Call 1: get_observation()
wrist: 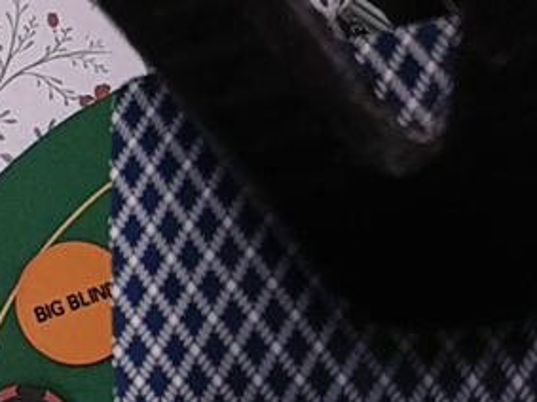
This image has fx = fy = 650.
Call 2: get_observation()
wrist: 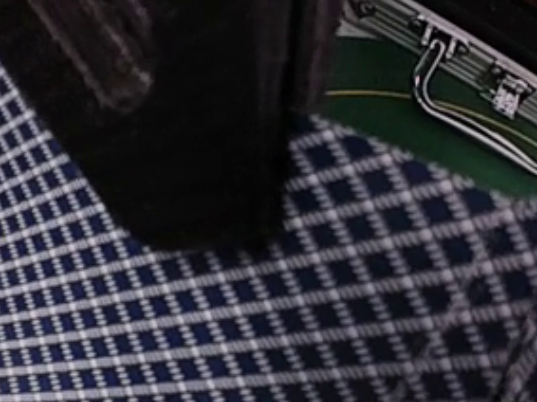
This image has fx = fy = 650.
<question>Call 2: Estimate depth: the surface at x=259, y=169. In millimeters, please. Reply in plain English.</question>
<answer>Its depth is about 54 mm.</answer>
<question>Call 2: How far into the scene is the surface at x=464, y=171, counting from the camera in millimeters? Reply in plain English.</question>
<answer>That's 329 mm.</answer>
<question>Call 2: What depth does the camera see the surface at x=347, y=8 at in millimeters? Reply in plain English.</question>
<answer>Around 347 mm.</answer>
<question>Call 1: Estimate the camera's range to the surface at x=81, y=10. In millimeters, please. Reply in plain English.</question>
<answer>299 mm.</answer>
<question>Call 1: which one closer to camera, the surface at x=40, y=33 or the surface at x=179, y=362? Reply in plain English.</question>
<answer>The surface at x=179, y=362, by the look of it.</answer>
